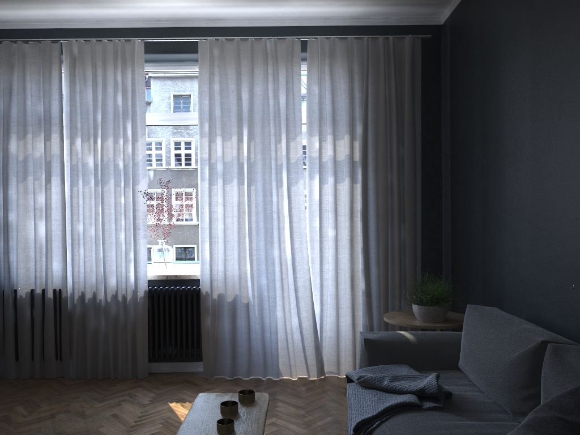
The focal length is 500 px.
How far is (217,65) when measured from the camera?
13.5 feet

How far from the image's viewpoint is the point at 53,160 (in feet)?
13.6

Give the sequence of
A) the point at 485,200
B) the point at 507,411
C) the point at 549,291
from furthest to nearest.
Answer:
the point at 485,200 > the point at 549,291 > the point at 507,411

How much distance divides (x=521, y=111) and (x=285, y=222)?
1955 millimetres

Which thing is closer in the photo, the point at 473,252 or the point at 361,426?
the point at 361,426

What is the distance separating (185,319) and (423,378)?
2.27 m

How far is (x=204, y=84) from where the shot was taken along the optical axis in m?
4.12

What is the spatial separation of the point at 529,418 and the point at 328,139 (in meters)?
2.92

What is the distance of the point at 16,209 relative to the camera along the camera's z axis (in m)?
4.15

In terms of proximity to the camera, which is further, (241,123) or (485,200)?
(241,123)

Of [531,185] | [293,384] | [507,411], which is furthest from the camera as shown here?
[293,384]

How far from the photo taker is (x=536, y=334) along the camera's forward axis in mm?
2194

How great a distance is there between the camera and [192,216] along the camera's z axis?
452 centimetres

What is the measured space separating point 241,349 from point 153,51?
2.62m

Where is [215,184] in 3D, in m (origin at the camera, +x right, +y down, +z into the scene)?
(-0.61, -0.33, 4.09)

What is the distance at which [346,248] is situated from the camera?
4145 mm

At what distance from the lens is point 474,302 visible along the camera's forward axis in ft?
11.8

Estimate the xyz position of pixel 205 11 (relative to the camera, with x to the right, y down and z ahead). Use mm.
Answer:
(-689, -1745, 4086)

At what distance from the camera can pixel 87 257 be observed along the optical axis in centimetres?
409

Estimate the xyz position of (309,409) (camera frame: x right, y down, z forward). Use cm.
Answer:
(13, 126, 342)

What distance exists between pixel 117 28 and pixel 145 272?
6.87ft

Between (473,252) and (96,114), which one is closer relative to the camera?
(473,252)

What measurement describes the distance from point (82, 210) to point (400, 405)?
119 inches
